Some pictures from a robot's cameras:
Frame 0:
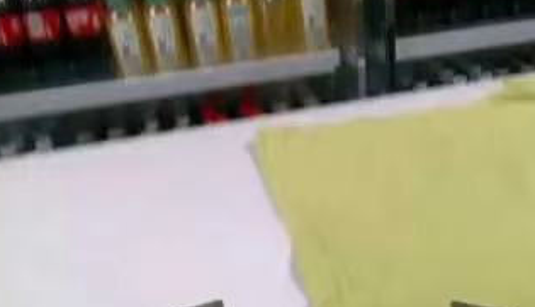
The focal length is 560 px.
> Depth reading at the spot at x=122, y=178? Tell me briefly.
The depth is 51.8 centimeters.
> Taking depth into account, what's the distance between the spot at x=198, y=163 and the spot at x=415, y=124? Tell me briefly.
My estimate is 21.6 centimeters.
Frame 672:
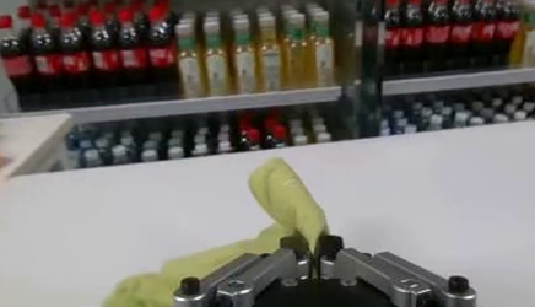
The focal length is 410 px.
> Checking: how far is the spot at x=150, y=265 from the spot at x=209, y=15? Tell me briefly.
I get 86.8 centimeters.
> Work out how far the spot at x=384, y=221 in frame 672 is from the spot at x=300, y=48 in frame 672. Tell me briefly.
It comes to 72.9 centimeters.
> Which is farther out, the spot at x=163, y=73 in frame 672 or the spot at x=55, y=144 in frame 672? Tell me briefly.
My answer is the spot at x=163, y=73 in frame 672.
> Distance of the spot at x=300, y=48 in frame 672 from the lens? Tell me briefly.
That's 107.8 centimeters.
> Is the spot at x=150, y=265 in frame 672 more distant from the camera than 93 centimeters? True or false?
false
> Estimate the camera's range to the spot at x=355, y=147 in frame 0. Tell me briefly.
52.1 centimeters from the camera.
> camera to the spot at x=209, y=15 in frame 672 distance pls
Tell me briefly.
That's 111.7 centimeters.
